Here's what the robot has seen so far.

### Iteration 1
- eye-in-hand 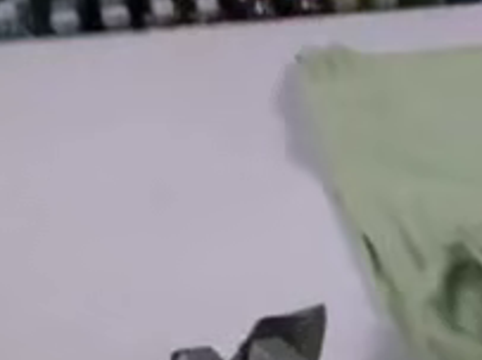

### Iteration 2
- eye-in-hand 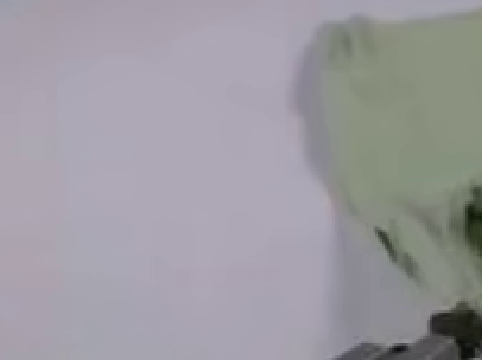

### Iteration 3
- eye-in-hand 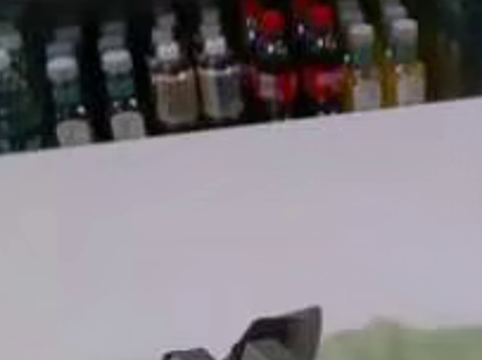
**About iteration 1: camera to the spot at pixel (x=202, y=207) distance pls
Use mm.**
380 mm

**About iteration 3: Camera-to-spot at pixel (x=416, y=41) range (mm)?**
1200 mm

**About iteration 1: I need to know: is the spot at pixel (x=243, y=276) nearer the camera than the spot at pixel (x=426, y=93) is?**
yes

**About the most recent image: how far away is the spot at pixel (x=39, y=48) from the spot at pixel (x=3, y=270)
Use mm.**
927 mm

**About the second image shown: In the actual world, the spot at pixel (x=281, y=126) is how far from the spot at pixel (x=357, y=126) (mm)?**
46 mm

